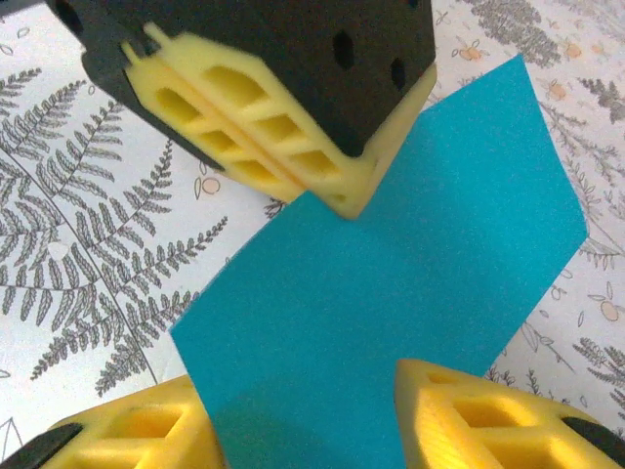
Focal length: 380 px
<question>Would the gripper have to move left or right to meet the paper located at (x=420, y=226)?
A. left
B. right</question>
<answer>B. right</answer>
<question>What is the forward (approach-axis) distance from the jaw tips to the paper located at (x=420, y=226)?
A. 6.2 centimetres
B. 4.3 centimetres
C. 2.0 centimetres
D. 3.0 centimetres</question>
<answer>B. 4.3 centimetres</answer>
